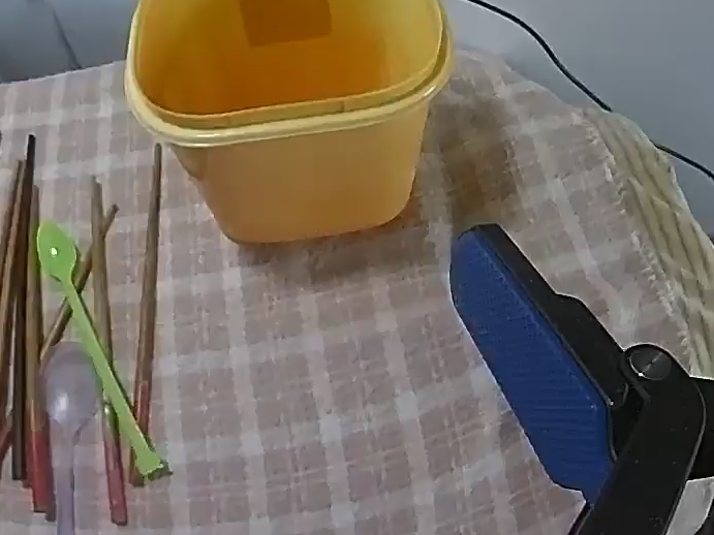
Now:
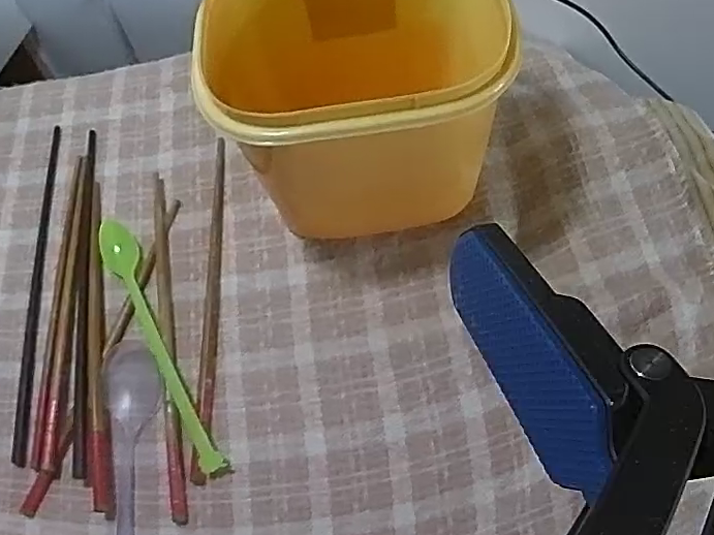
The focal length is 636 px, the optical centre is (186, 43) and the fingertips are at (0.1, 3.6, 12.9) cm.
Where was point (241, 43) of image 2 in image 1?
[176, 47]
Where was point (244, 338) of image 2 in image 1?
[179, 340]
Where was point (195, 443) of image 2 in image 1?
[133, 444]
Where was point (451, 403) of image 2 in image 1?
[387, 404]
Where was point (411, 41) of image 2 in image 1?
[346, 47]
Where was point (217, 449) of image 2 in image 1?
[154, 450]
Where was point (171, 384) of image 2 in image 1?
[107, 386]
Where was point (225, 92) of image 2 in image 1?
[160, 95]
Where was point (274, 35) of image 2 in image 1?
[209, 39]
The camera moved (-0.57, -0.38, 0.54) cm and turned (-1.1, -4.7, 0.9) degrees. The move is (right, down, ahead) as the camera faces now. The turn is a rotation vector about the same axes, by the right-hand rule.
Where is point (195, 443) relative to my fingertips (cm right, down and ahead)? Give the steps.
Match in image 1: (133, 444)
Lens distortion: too large to triangulate
Depth by eye ≈ 27.4 cm
Right of the camera ≈ 0.5 cm
Down from the camera ≈ 20.2 cm
Offset = (right, down, depth) - fingertips = (0.5, 20.2, 27.4) - (0.1, 3.6, 12.9) = (0.4, 16.6, 14.5) cm
If I closed now, would that point be between the fingertips? no
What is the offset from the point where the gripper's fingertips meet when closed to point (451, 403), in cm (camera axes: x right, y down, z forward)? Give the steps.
Match in image 1: (387, 404)
Lens distortion: too large to triangulate
Depth by eye ≈ 25.7 cm
Right of the camera ≈ 13.1 cm
Down from the camera ≈ 17.8 cm
Offset = (right, down, depth) - fingertips = (13.1, 17.8, 25.7) - (0.1, 3.6, 12.9) = (13.0, 14.2, 12.8) cm
If I closed now, would that point be between the fingertips? no
